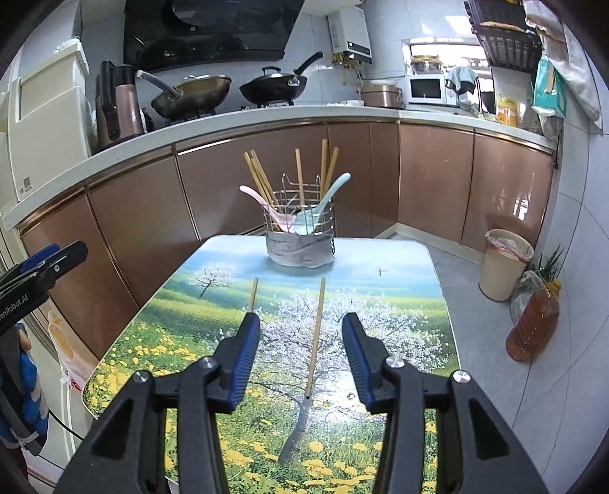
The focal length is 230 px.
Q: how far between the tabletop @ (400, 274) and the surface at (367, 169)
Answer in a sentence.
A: The segment joining the tabletop @ (400, 274) and the surface at (367, 169) has a length of 29.6 in.
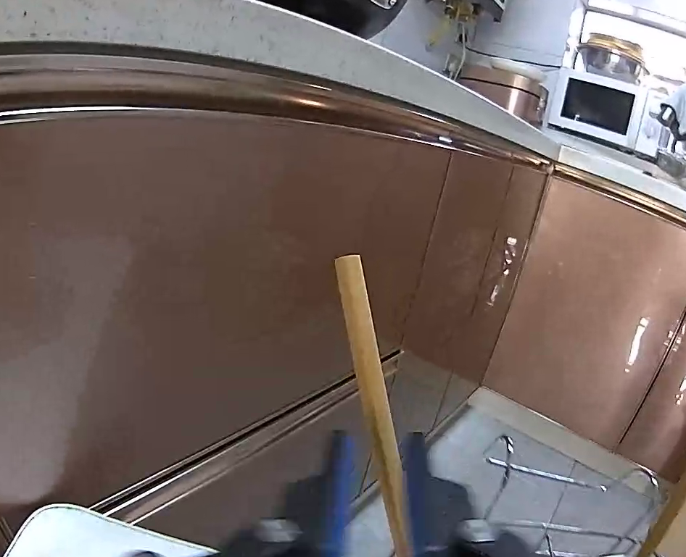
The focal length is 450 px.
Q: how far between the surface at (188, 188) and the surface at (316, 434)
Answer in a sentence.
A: The segment joining the surface at (188, 188) and the surface at (316, 434) has a length of 14.2 in.
